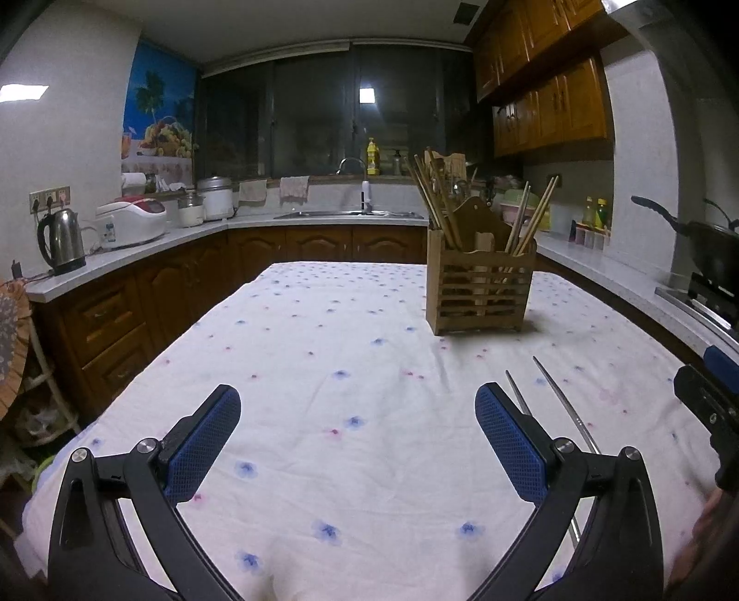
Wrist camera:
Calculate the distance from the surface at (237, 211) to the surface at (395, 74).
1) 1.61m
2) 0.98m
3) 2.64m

1) 1.61m

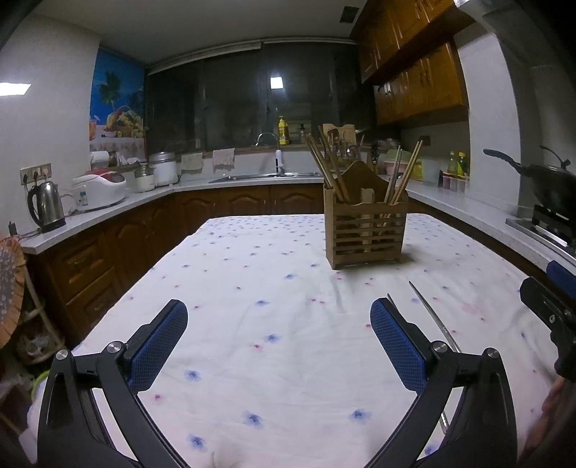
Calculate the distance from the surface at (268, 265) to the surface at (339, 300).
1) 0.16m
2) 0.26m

1) 0.16m

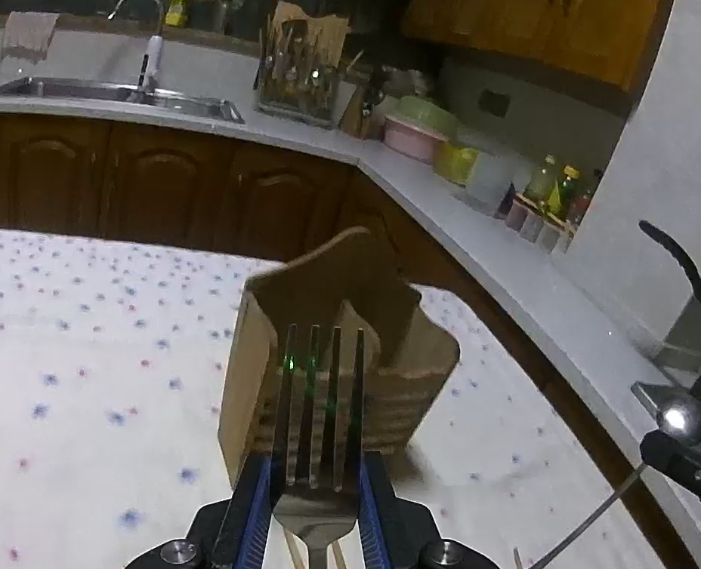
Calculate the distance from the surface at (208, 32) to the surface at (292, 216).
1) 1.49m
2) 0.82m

2) 0.82m

